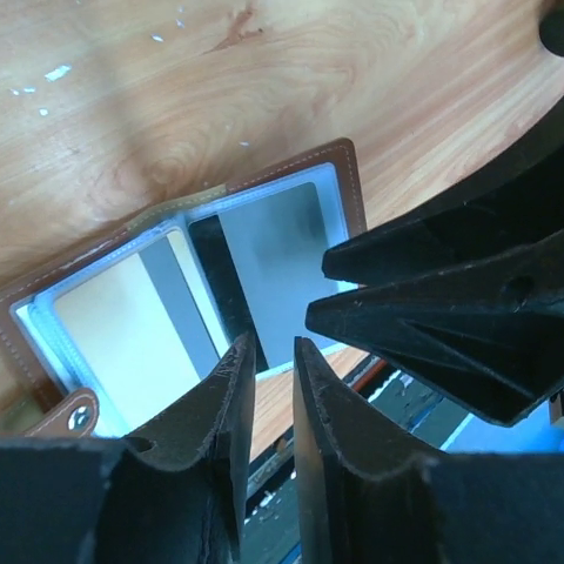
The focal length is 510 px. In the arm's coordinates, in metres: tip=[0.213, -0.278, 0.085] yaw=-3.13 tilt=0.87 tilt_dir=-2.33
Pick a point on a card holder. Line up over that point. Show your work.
Card holder: pixel (118, 322)
Where the gripper would land: (160, 287)
Error right in the image ≈ -0.017 m
Error up in the image ≈ -0.012 m
Image right, in the arm's axes = (cos(yaw), sin(yaw)) = (cos(-3.13), sin(-3.13)) = (-1.000, -0.012)
Image up, in the arm's axes = (-sin(yaw), cos(yaw)) = (0.012, -1.000)
Move = error right × image right + error up × image up = -0.017 × (-1.000, -0.012) + (-0.012) × (0.012, -1.000) = (0.017, 0.012) m
Goal = tip + move = (0.213, -0.278) + (0.017, 0.012) = (0.230, -0.266) m
Length of the move = √(0.017² + 0.012²) = 0.021 m
Lined up to begin with (within 0.02 m)? 0.021 ≥ 0.02, so no
